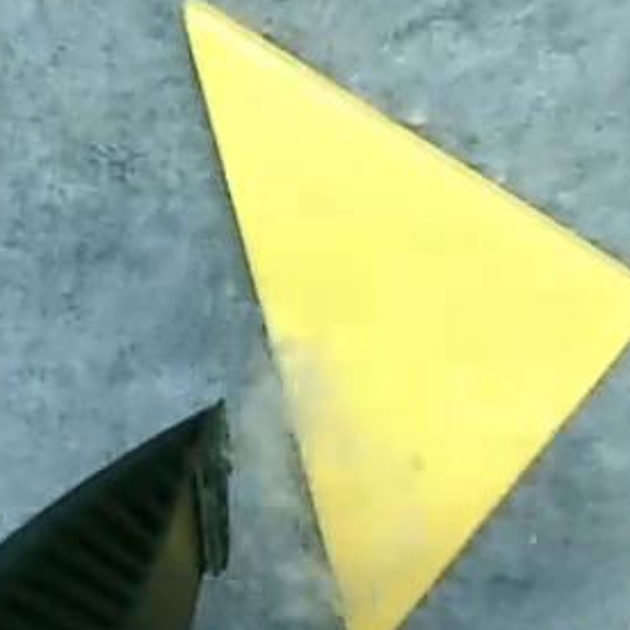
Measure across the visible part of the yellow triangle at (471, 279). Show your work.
Real span: about 4.3 cm
Edge pixels: (269, 334), (591, 248)
Span in the image = sqrt((591 - 269)^2 + (334 - 248)^2) = 333 px
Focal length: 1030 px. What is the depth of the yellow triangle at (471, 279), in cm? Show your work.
Distance from the camera = focal length * real span / span in the image = 1030 * 4.3 / 333 = 13.3 cm
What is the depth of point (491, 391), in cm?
13.7
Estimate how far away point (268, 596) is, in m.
0.160
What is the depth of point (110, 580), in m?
0.103
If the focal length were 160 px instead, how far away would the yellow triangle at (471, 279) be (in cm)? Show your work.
Distance from the camera = focal length * real span / span in the image = 160 * 4.3 / 333 = 2.1 cm
